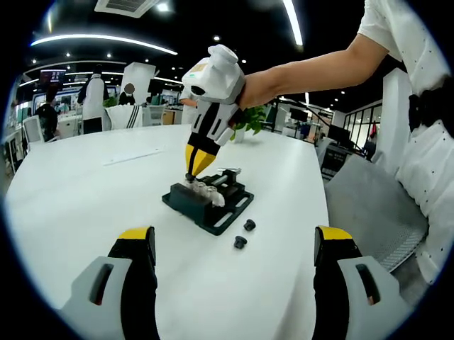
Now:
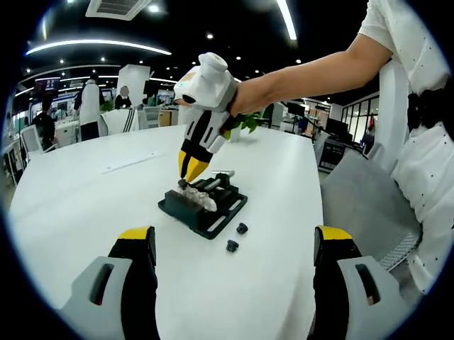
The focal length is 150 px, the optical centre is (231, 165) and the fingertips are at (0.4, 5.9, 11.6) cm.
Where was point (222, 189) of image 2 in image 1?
[228, 186]
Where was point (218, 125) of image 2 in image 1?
[226, 117]
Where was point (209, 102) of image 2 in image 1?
[219, 93]
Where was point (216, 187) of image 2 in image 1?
[222, 184]
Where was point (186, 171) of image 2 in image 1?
[193, 164]
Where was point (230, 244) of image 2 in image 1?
[238, 240]
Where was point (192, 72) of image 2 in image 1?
[203, 63]
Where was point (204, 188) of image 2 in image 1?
[211, 183]
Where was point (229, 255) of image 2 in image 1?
[235, 252]
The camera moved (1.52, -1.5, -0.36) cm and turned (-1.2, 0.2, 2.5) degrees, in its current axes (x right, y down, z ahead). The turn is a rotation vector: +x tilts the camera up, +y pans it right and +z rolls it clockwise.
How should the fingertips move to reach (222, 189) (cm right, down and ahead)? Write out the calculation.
In image 1: (228, 186)
Lens distortion: small
Corrected for the turn = (228, 186) rotated by (1.2, -0.2, -2.5) degrees = (228, 183)
Shift in x = 228 - 222 = 6 px, too small to triangulate
Depth ≈ 33.3 cm
Right of the camera = (x - centre x) · depth / focal length = (222 - 231) · 33.3 / 150 = -2.0 cm
Down from the camera = (y - centre y) · depth / focal length = (189 - 165) · 33.3 / 150 = 5.3 cm
Offset = (right, down, depth) - fingertips = (-2.0, 5.3, 33.3) - (0.4, 5.9, 11.6) = (-2.4, -0.6, 21.7) cm
Would closing now pinch that exact spot? no
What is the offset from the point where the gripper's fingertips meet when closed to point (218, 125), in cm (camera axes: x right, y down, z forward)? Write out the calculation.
In image 1: (226, 117)
Lens distortion: small
Corrected for the turn = (226, 117) rotated by (1.2, -0.2, -2.5) degrees = (223, 114)
Shift in y = 114 - 125 = -11 px
Pixels from centre = 114 - 165 = -51 px
Depth = (focal length · move down - pixels from centre · move ahead) / shift = (150 · (-1.5) - (-51) · (-0.36)) / (-11) = (-225 - 18.36) / (-11) = -243.36 / (-11) = 22.1 cm
Right of the camera ≈ -2.0 cm
Down from the camera ≈ -6.2 cm
Offset = (right, down, depth) - fingertips = (-2.0, -6.2, 22.1) - (0.4, 5.9, 11.6) = (-2.4, -12.1, 10.5) cm
Would closing now pinch that exact spot? no
